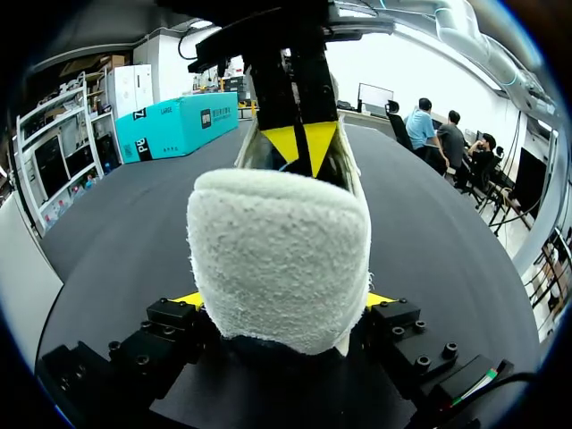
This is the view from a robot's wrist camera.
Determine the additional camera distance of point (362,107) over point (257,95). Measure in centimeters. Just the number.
227.5
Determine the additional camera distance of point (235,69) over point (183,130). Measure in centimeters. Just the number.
201.2
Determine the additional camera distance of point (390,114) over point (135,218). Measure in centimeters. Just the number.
142.1
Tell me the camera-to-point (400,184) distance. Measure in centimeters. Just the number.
30.6
